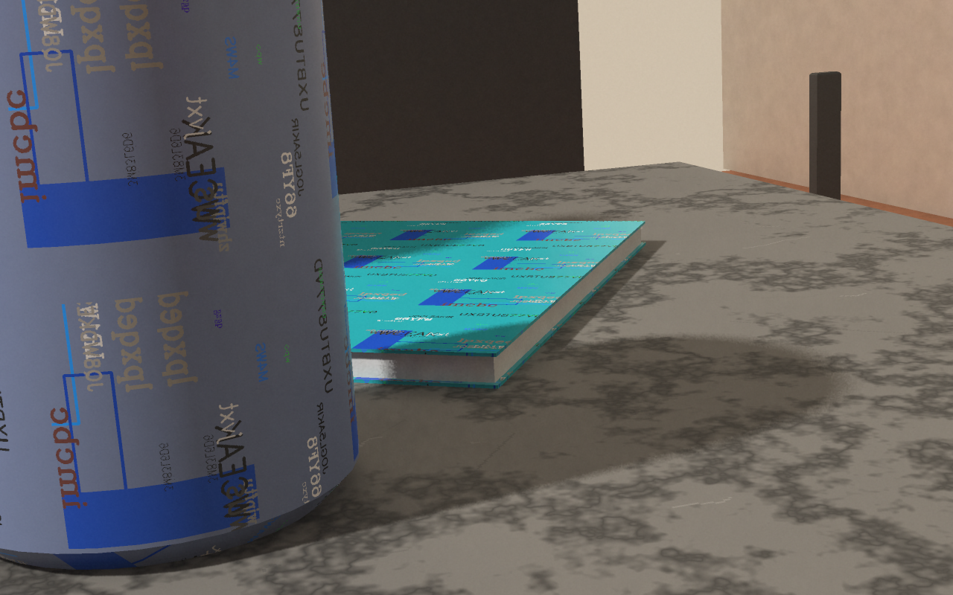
From the camera's point of view, which is nearer: the surface at (534, 14) or the surface at (141, 387)? The surface at (141, 387)
Hey, which is nearer the camera, the surface at (945, 1) or the surface at (560, 566)? The surface at (560, 566)
How far away does the surface at (241, 394) sit from the point where this was shot? 24.5 centimetres
Depth of the surface at (750, 332) from the viewer? 39.1 centimetres
Along the viewing direction, how far away is the surface at (11, 187)? 22.7 centimetres
Estimate the real-world distance between the surface at (241, 394) and the surface at (560, 566). 6.8 centimetres
